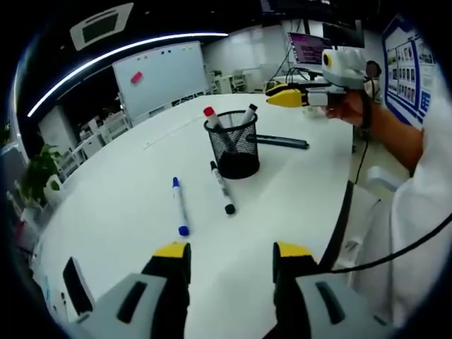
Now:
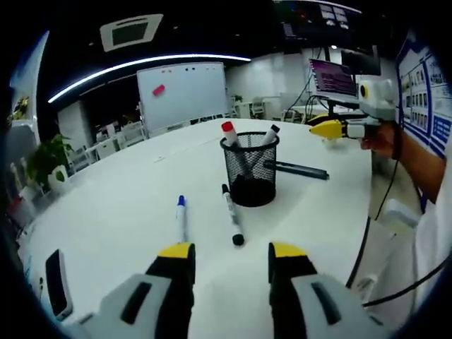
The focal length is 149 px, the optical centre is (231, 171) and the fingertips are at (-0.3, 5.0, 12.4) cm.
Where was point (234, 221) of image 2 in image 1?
[225, 193]
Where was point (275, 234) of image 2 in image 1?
[262, 201]
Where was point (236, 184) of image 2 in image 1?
[223, 160]
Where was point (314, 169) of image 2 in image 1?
[295, 140]
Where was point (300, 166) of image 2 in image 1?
[281, 137]
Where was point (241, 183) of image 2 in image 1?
[227, 158]
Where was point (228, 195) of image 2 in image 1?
[217, 171]
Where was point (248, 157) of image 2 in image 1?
[231, 136]
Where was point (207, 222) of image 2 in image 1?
[201, 198]
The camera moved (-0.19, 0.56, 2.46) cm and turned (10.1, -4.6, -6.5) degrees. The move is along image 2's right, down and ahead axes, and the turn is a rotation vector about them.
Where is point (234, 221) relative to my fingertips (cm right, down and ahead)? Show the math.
Same point in image 1: (225, 193)
Lens distortion: small
Corrected for the turn = (225, 193) rotated by (-10.1, 4.6, 6.5) degrees = (233, 221)
Parallax in x = 233 - 234 = -1 px, too small to triangulate
Depth by eye ~ 18.6 cm
Right of the camera ~ 0.4 cm
Down from the camera ~ 6.4 cm
Offset = (right, down, depth) - fingertips = (0.4, 6.4, 18.6) - (-0.3, 5.0, 12.4) = (0.7, 1.4, 6.2) cm
Would the fingertips close on that exact spot? no
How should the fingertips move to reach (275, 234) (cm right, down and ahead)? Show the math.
Same point in image 1: (262, 201)
Lens distortion: small
Corrected for the turn = (262, 201) rotated by (-10.1, 4.6, 6.5) degrees = (271, 235)
Parallax in x = 271 - 275 = -4 px, too small to triangulate
Depth by eye ~ 17.2 cm
Right of the camera ~ 5.6 cm
Down from the camera ~ 8.0 cm
Offset = (right, down, depth) - fingertips = (5.6, 8.0, 17.2) - (-0.3, 5.0, 12.4) = (5.9, 3.0, 4.8) cm
Would the fingertips close on that exact spot? no
